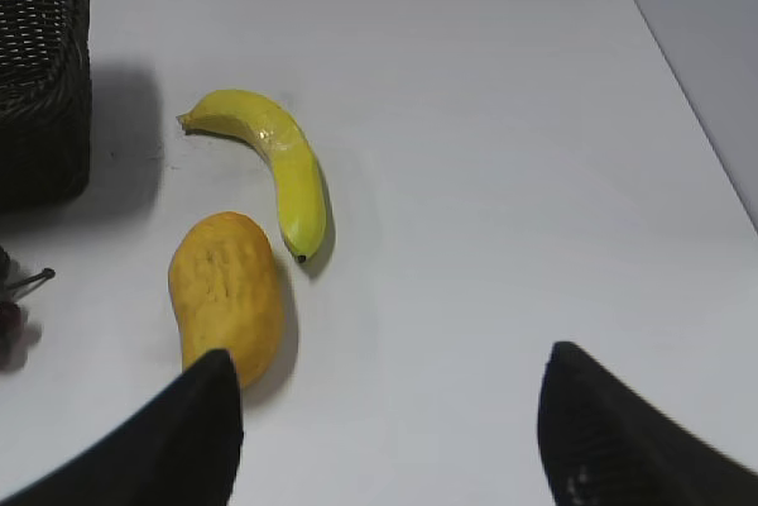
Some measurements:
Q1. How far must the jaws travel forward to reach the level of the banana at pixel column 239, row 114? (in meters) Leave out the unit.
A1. 0.362

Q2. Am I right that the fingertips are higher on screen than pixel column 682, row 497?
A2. yes

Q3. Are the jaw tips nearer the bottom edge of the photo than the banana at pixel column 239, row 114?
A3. yes

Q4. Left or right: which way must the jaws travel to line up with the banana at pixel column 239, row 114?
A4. left

